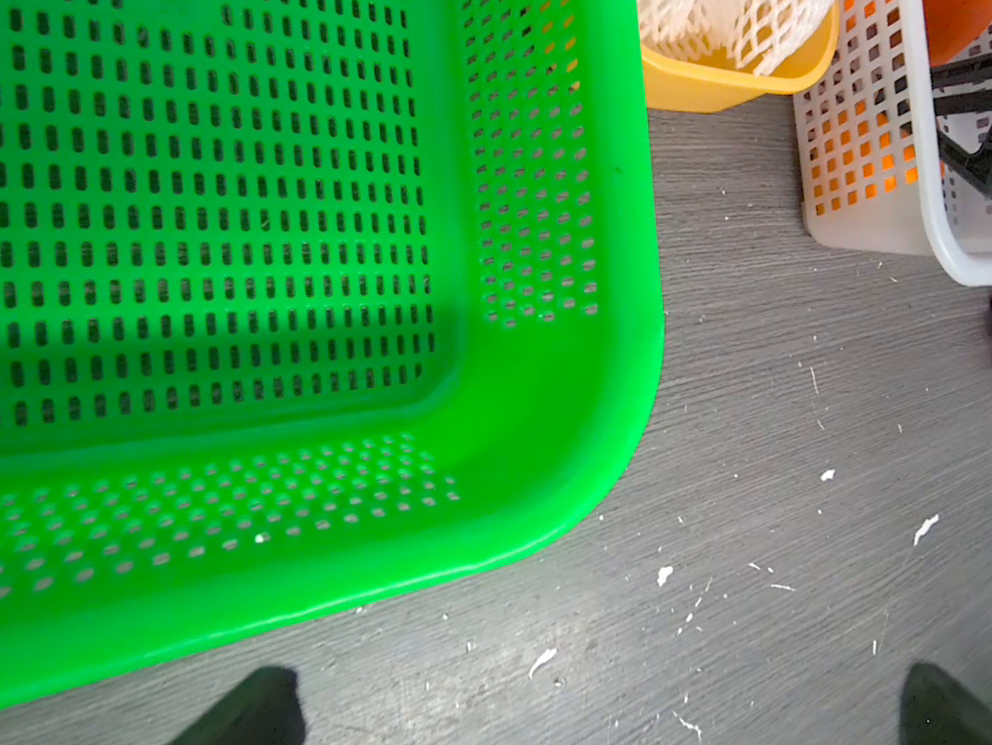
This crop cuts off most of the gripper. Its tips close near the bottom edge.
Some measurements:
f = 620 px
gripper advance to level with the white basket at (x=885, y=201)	10.1 in
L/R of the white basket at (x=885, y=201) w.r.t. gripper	right
